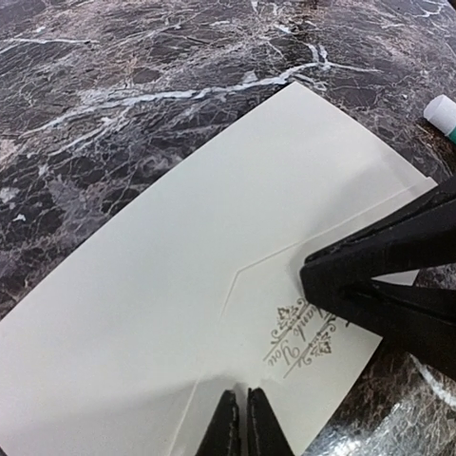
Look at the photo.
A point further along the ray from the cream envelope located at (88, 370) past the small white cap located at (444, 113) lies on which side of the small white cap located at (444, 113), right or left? right
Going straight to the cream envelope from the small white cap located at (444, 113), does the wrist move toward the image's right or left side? left
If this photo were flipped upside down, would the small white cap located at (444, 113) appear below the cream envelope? yes
